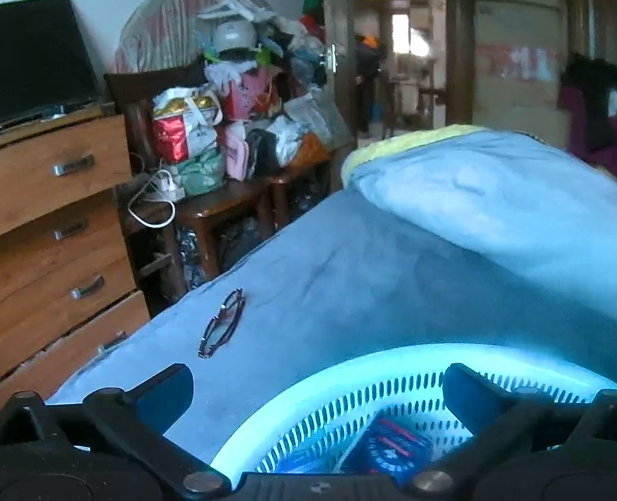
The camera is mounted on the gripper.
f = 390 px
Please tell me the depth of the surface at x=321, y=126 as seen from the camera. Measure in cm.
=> 199.8 centimeters.
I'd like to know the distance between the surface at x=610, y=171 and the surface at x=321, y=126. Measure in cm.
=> 143.4 centimeters.
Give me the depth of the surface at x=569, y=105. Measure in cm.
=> 133.7 centimeters.
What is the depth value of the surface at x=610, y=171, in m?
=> 1.266 meters.
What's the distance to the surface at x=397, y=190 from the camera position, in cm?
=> 92.9 centimeters.
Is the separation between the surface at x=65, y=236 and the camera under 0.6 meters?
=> Nope.
